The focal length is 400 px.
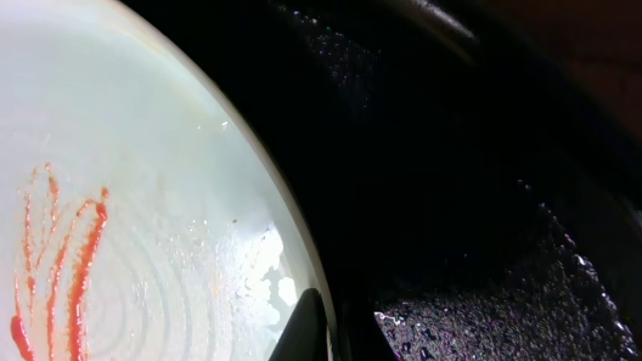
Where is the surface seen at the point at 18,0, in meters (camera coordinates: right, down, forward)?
(-0.079, -0.047, 0.101)

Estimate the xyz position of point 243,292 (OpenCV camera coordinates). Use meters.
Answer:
(-0.021, 0.030, 0.107)

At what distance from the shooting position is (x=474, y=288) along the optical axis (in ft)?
0.30

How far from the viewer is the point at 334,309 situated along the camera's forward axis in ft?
0.33

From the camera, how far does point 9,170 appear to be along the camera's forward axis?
4.65 inches

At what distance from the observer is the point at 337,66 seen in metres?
0.09

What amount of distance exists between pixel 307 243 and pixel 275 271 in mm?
12

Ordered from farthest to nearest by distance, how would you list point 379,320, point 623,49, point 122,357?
point 122,357, point 379,320, point 623,49

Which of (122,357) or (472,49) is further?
(122,357)

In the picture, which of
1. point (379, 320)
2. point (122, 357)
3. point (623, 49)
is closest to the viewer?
point (623, 49)

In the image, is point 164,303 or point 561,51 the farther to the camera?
point 164,303

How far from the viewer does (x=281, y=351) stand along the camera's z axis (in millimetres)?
65

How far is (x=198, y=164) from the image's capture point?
0.10 m

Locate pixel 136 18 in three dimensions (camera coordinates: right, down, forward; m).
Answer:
(-0.044, -0.039, 0.094)

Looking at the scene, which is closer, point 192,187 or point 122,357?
point 192,187

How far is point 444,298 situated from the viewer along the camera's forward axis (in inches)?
3.74

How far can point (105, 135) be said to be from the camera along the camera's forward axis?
106 mm

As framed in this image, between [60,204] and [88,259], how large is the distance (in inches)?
0.72

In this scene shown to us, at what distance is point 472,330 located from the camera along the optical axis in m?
0.10

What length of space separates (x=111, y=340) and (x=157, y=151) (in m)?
0.07

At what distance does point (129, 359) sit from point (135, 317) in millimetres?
16

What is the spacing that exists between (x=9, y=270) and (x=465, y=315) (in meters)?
0.14

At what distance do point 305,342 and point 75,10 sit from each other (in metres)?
0.10
